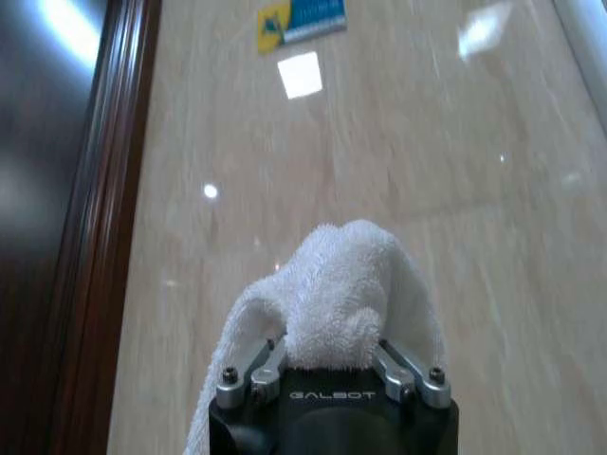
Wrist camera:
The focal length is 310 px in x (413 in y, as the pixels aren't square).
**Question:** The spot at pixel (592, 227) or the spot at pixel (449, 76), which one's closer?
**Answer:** The spot at pixel (592, 227)

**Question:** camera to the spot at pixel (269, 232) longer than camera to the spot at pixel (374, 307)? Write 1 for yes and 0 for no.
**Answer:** 1

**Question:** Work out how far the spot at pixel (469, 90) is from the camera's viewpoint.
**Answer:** Approximately 39 cm

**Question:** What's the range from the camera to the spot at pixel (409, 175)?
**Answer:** Approximately 37 cm

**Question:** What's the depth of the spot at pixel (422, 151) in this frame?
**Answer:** Approximately 38 cm

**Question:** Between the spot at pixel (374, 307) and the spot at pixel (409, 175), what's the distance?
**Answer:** Approximately 25 cm

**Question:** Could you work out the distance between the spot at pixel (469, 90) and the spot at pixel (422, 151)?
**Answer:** Approximately 9 cm

